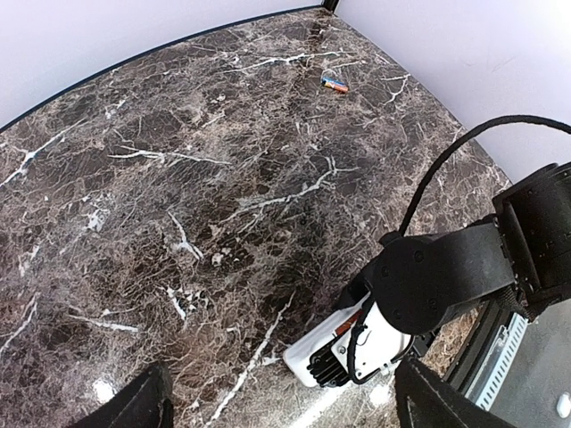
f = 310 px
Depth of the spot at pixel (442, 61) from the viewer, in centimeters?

The camera is 61.2 cm from the spot at pixel (442, 61).

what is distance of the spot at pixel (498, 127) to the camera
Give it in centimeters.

The camera is 59.3 cm from the spot at pixel (498, 127).

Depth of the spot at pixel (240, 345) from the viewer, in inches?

The depth is 12.3 in.

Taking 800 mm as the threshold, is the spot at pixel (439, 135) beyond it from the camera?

no

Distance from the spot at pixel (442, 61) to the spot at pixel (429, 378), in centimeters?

77.7 cm or so.

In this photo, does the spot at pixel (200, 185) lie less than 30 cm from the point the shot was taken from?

no

